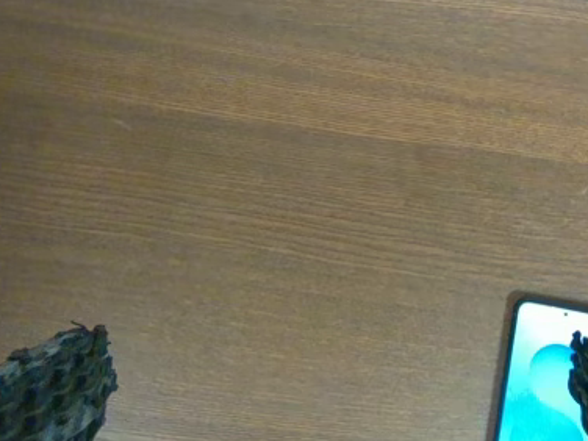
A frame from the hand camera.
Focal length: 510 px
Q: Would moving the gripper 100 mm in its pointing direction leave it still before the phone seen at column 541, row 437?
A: yes
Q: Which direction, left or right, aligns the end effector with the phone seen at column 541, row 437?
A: right
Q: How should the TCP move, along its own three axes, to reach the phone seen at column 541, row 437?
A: 142 mm to the right, 267 mm down and 186 mm forward
